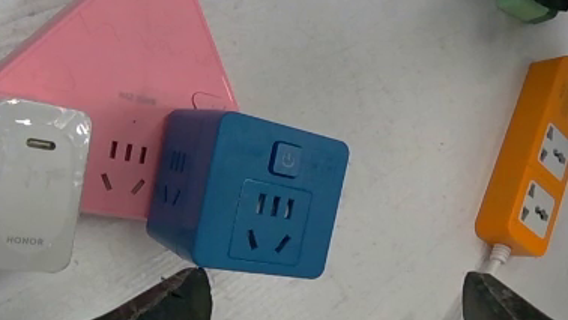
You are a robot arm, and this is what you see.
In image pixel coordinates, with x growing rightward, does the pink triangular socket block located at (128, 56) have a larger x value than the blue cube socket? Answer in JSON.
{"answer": "no"}
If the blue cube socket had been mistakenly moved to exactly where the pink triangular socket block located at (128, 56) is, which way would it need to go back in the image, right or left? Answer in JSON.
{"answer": "right"}
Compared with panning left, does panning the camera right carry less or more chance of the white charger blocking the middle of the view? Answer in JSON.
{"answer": "less"}
